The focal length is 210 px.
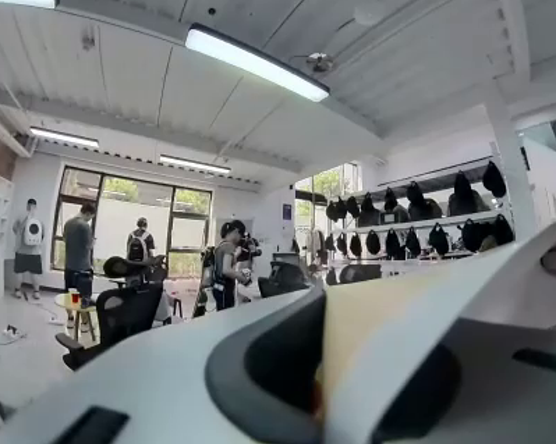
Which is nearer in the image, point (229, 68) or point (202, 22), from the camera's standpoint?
point (202, 22)

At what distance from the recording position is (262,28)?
4.099 ft

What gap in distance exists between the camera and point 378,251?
2008 millimetres

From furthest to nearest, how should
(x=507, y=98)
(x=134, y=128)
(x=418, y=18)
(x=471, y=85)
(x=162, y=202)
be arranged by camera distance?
(x=162, y=202) → (x=134, y=128) → (x=471, y=85) → (x=507, y=98) → (x=418, y=18)

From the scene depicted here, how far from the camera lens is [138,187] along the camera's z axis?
3.79 metres

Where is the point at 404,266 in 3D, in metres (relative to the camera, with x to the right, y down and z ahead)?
(1.192, 0.468, 1.793)

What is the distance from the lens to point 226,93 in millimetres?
2103

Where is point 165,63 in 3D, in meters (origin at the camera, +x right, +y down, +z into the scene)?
(-1.171, -1.463, 1.631)

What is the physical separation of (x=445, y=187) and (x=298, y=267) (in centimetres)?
169.8

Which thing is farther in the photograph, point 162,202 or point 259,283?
point 162,202

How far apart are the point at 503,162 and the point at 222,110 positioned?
10.532 ft

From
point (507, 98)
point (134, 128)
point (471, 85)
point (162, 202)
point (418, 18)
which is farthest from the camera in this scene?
point (162, 202)

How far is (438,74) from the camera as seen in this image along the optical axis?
138.1 cm

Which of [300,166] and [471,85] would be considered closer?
[471,85]

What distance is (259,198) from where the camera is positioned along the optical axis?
4882 millimetres

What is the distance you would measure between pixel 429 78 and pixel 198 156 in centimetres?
375.3

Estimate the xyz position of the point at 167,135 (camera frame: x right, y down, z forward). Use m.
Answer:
(-1.677, -1.216, 2.880)

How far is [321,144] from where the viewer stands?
316.0 cm

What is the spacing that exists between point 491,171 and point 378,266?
115.4 cm

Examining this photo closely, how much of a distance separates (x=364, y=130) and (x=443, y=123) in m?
1.00

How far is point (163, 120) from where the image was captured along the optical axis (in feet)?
8.66

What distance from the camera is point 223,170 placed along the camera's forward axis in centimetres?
358.5

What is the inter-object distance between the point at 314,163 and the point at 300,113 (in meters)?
1.54
